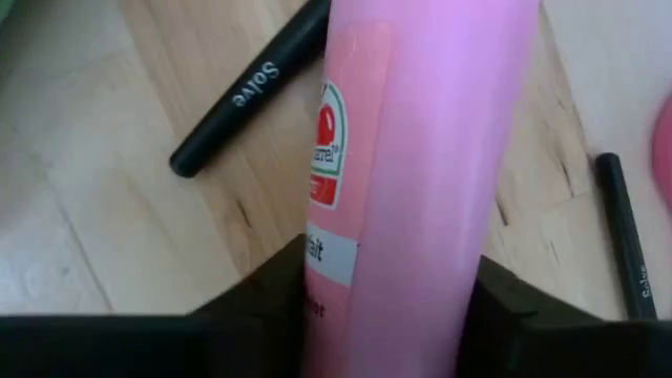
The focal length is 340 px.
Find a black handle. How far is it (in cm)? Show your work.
Pixel: (295, 47)
Endpoints: (241, 76), (268, 101)
Span in pixels = √((268 − 241)² + (101 − 76)²) = 37 px
Actual span ≈ 1.0 cm
Distance = focal length × actual span ÷ span in pixels = 340 × 1.0 ÷ 37 = 9.2 cm
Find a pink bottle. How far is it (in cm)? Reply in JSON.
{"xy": [423, 75], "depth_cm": 6.0}
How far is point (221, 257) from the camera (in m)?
0.113
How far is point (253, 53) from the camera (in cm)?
10.8
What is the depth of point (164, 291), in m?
0.113
